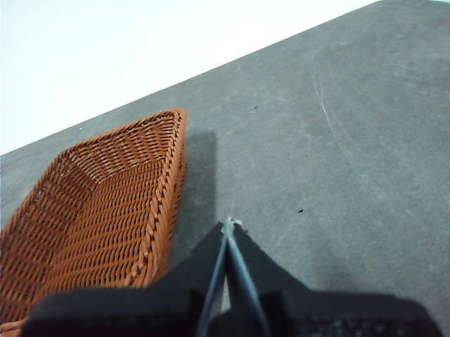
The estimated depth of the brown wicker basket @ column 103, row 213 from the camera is 14.8in.
